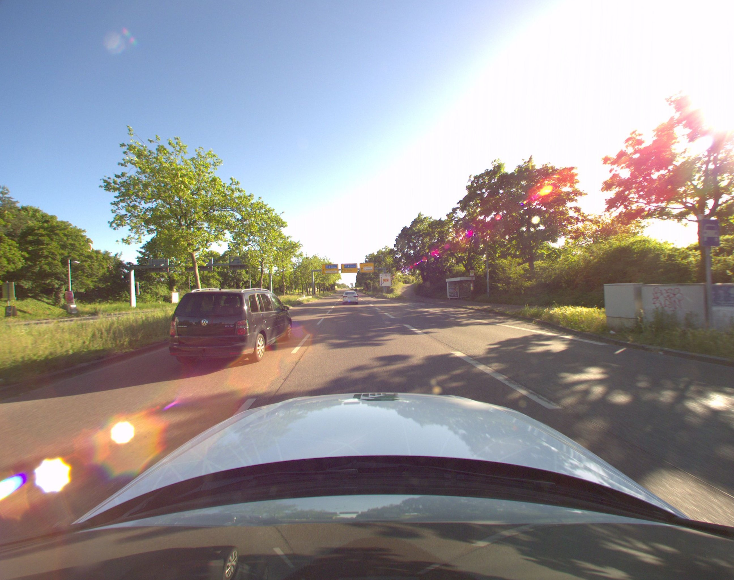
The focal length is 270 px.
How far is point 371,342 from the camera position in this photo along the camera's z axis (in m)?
7.84

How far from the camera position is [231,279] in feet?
244

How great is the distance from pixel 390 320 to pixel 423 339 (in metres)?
5.33

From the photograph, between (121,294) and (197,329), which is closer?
(197,329)

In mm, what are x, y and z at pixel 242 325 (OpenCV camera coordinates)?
(-2469, 693, 5236)

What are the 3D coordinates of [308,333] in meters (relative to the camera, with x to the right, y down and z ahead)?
(-2.21, 1.54, 9.55)

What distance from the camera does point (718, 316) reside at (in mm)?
6187

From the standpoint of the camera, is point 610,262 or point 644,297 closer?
point 644,297

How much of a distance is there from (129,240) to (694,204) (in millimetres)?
27001

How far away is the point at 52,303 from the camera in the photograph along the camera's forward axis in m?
32.9

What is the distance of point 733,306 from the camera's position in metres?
5.98

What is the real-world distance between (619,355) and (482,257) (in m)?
28.1

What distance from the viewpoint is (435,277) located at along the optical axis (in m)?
40.3

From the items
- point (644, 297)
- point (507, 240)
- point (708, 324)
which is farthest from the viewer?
point (507, 240)

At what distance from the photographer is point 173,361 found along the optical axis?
4.71 meters

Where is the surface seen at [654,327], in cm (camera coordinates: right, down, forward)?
(696, 95, 676)

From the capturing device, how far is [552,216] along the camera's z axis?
19.3 m

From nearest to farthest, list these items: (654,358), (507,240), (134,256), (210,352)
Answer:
(210,352)
(654,358)
(507,240)
(134,256)

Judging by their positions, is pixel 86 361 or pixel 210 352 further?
pixel 86 361

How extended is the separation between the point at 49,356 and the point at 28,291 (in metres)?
42.2

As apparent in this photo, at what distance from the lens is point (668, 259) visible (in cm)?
1285

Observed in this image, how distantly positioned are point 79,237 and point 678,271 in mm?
53971

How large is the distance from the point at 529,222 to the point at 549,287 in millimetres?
5592
